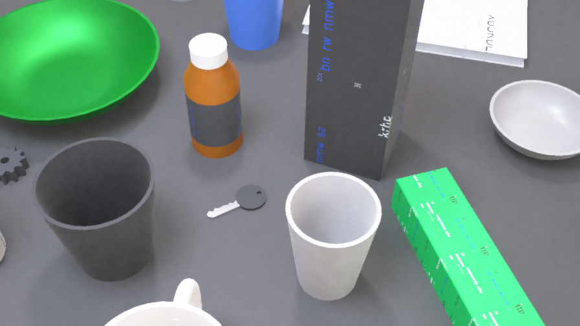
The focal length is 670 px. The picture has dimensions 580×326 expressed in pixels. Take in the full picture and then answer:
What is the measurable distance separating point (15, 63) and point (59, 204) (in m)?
0.24

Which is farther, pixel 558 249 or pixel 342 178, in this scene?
pixel 558 249

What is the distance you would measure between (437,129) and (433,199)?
0.403 feet

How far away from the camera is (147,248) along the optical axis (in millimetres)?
515

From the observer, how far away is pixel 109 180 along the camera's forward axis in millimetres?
528

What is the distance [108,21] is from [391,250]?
1.251ft

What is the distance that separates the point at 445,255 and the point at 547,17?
0.39 metres

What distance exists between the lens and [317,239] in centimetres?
52.6

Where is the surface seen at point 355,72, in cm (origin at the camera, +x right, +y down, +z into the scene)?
(5.0, -6.9, 51.1)

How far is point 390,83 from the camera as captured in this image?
506 mm

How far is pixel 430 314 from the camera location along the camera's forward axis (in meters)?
0.50

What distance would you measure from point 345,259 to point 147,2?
1.448 ft

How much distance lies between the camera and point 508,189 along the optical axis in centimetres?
58.6

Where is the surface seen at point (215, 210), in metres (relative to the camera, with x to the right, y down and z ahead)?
(-0.062, 0.040, 0.564)

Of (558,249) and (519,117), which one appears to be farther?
(519,117)

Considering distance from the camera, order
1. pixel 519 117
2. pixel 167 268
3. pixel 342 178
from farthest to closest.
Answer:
pixel 519 117
pixel 167 268
pixel 342 178

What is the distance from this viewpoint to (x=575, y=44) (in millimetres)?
721

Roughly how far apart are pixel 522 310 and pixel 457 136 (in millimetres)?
205

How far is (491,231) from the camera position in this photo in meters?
0.56

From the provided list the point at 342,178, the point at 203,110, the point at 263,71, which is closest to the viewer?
the point at 342,178

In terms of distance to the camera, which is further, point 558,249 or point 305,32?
point 305,32

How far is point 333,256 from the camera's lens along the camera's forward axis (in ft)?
1.48

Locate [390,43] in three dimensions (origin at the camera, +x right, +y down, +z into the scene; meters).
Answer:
(0.071, -0.085, 0.481)
